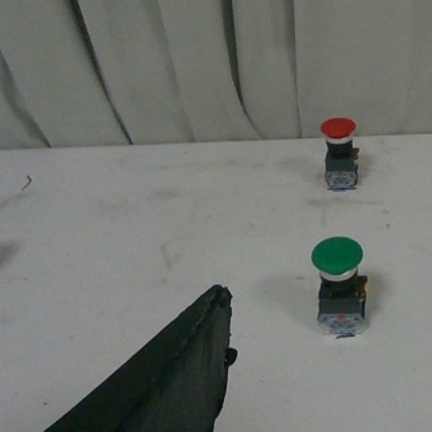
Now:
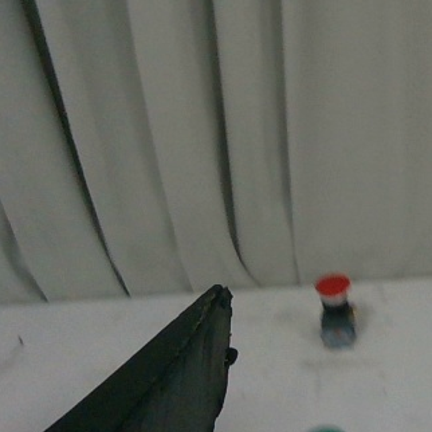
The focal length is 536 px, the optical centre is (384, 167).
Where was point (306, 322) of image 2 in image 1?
[310, 168]
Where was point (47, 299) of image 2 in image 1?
[50, 144]
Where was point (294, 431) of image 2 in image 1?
[304, 252]
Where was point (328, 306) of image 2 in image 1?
[332, 146]
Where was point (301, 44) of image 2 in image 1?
out of view
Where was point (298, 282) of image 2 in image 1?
[300, 134]
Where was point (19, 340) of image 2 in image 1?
[26, 178]
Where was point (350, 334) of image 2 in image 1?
[354, 178]
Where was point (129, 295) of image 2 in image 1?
[132, 143]
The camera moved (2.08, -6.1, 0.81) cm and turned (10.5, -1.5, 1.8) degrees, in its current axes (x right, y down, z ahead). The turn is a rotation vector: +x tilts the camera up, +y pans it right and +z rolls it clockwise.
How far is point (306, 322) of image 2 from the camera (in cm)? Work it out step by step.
In image 1: (310, 168)
Lens distortion: small
Without the rotation = (310, 168) rotated by (-10.5, 1.5, -1.8) degrees = (325, 269)
Shift in y = 269 - 322 = -53 px
Pixels from centre = 269 - 167 = 102 px
Depth = (focal length * move down - pixels from centre * move ahead) / shift = (536 * (-6.1) - 102 * 0.81) / (-53) = (-3269.6 - 82.62) / (-53) = -3352.22 / (-53) = 63.2 cm
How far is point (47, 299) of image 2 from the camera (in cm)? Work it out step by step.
In image 1: (50, 144)
Lens distortion: too large to triangulate
Depth by eye ~ 69.0 cm
